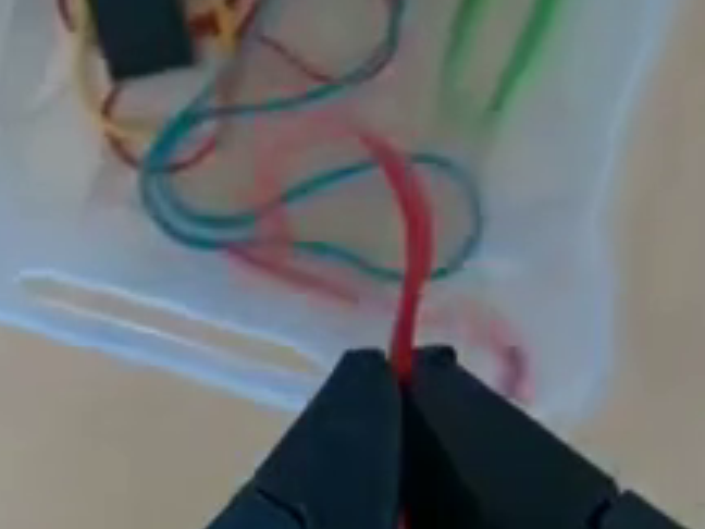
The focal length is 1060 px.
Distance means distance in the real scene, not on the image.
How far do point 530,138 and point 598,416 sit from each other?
2.67 inches

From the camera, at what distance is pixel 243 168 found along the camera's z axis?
0.793 feet

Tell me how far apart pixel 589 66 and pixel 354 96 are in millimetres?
55

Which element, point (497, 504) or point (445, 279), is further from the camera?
point (445, 279)

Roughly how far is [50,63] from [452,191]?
0.097 meters

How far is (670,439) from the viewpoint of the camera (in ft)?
0.853

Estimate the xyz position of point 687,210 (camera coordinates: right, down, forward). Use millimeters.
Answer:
(77, -13, 252)

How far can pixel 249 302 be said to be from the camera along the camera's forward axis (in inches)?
9.74

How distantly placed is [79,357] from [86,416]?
0.014 meters

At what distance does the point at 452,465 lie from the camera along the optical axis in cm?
8.1

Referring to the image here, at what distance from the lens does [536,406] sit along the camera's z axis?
0.256 meters

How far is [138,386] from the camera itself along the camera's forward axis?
24.8cm

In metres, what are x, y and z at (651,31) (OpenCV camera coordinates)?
(0.068, -0.054, 0.246)

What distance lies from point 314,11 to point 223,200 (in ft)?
0.157

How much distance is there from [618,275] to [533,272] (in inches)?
0.78

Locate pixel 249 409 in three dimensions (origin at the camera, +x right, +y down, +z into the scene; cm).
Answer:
(-2.5, 3.4, 25.1)

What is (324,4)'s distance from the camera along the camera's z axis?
0.772ft

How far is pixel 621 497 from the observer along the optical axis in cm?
7.5

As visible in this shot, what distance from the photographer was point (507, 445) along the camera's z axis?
0.083m
